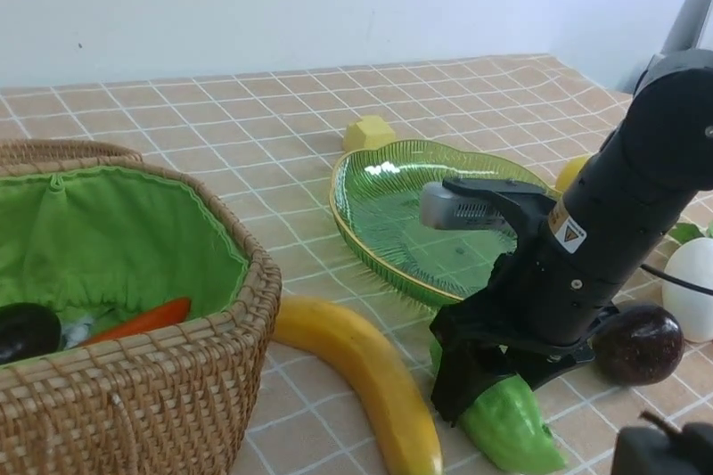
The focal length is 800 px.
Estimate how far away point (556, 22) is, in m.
1.218
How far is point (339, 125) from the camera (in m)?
0.886
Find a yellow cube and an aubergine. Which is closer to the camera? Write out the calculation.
Yellow cube: pixel (371, 134), depth ≈ 78.5 cm
Aubergine: pixel (6, 336), depth ≈ 42.9 cm
Comparison: 42.9 < 78.5
Closer: aubergine
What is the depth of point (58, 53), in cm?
78.1
